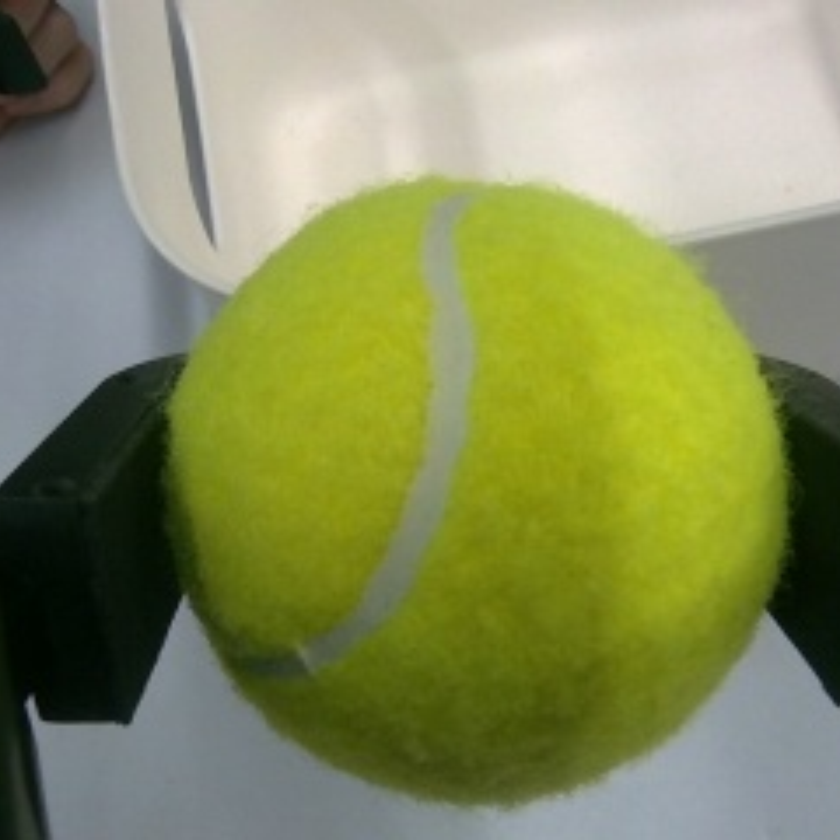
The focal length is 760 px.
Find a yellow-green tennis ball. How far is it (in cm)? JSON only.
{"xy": [477, 446], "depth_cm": 6.7}
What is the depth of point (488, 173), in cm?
29.8
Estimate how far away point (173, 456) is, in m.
0.084
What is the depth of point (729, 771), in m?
0.231
